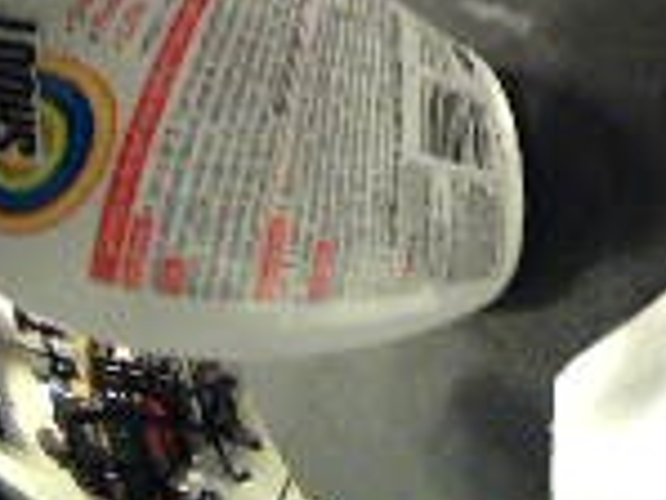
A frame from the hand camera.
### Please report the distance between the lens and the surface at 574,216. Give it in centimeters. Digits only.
9.5

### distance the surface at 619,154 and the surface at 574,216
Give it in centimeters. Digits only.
2.7

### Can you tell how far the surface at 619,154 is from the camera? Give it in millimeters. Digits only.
81

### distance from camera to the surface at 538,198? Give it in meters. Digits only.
0.105

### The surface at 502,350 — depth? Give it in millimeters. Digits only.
118

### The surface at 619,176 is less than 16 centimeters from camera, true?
Yes

